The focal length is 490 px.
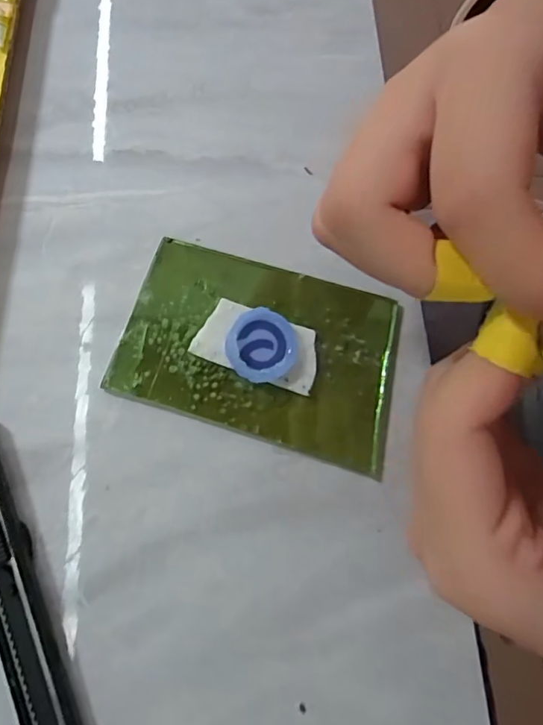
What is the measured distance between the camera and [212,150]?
0.204 metres

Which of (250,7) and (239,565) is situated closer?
(239,565)

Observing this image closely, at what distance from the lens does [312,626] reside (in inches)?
7.65

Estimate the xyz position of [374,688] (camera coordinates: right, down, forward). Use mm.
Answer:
(31, 103, 197)

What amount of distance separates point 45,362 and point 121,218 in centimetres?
6.5

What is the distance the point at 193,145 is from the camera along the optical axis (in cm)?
20.3

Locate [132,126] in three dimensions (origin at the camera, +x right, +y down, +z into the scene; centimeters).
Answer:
(-6.2, -10.6, 19.7)

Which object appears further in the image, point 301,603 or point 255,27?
point 255,27

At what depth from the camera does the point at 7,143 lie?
18.4cm

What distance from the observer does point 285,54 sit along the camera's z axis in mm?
218

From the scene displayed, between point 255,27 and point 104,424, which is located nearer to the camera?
point 104,424

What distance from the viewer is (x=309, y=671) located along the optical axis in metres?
0.192

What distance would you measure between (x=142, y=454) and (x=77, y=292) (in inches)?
2.62

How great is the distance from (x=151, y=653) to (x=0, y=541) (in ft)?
0.203

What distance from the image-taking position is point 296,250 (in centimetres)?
20.6

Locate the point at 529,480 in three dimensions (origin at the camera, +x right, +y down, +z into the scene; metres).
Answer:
(0.080, 0.033, 0.179)

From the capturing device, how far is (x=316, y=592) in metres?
0.196

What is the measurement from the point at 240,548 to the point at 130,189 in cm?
14.4

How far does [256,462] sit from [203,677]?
6.7 centimetres

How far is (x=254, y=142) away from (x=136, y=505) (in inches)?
6.19

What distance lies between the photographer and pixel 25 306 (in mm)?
180
